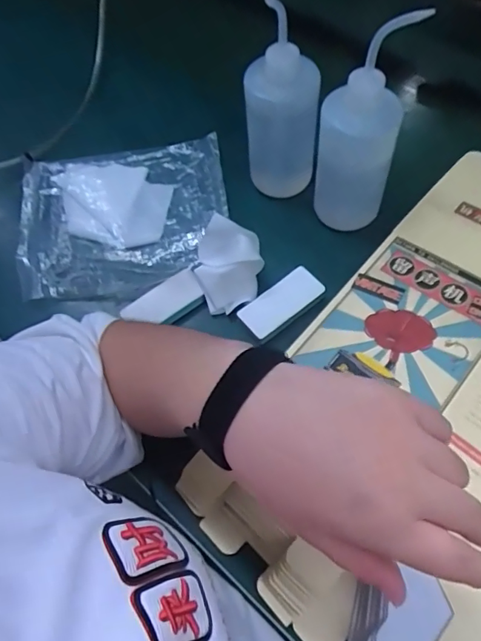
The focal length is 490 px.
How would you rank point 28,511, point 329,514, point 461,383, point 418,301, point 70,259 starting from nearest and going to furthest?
point 329,514 < point 28,511 < point 461,383 < point 418,301 < point 70,259

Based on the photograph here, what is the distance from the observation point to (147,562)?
0.287 m

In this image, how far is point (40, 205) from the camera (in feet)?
1.946

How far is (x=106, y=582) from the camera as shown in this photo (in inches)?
10.46

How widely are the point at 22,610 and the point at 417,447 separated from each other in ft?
0.657

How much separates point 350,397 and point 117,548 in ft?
0.537

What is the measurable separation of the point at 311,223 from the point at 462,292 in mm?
203

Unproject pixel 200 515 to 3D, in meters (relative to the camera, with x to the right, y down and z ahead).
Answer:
(-0.034, 0.169, 0.421)

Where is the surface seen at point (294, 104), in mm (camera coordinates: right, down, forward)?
(53, -212, 477)

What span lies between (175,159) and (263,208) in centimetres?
12.6

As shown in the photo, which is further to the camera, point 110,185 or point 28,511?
point 110,185

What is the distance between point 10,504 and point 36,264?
347mm

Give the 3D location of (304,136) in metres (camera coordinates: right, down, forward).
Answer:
(0.068, -0.196, 0.519)

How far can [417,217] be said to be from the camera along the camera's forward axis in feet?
1.647

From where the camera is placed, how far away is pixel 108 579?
268 mm

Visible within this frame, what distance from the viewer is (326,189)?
52.2 centimetres

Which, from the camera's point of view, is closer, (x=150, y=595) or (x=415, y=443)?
(x=415, y=443)

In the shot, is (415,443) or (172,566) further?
(172,566)

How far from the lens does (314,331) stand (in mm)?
448

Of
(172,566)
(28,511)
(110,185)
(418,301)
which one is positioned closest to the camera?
(28,511)

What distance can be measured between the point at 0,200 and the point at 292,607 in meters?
0.591

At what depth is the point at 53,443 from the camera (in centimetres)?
31.2

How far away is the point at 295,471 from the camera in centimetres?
23.2
